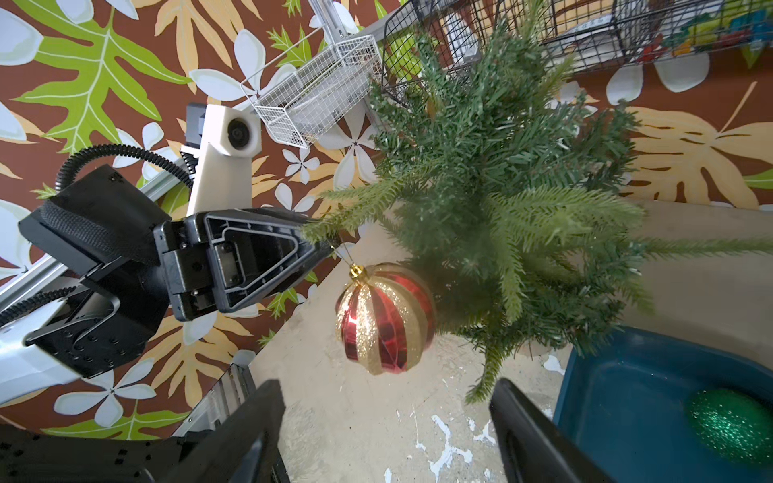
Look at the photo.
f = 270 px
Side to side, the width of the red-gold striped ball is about 0.067 metres.
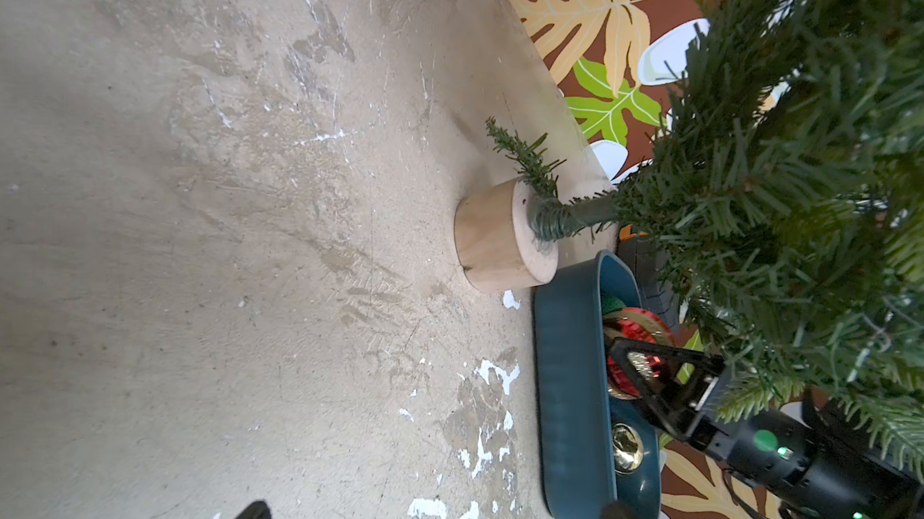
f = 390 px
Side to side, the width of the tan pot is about 0.054 metres.
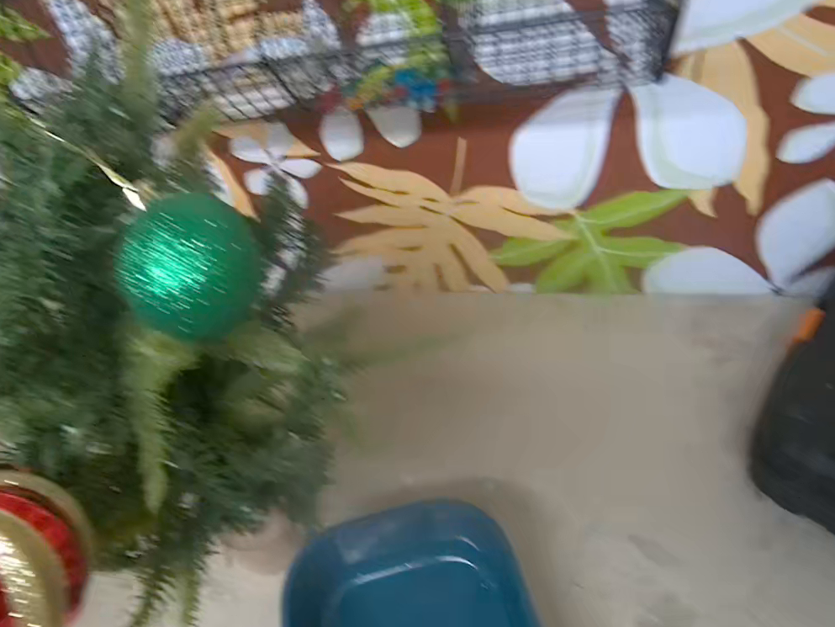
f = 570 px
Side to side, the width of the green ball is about 0.055 metres.
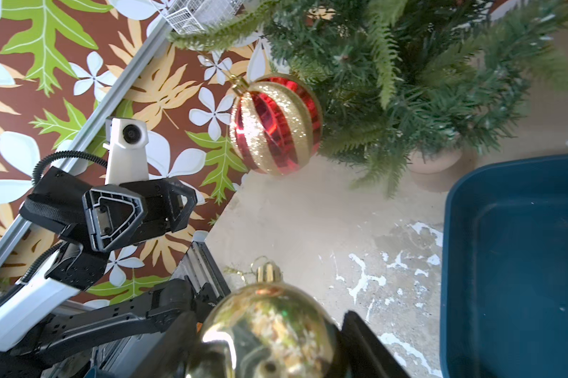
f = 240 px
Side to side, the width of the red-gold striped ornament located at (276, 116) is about 0.068 metres.
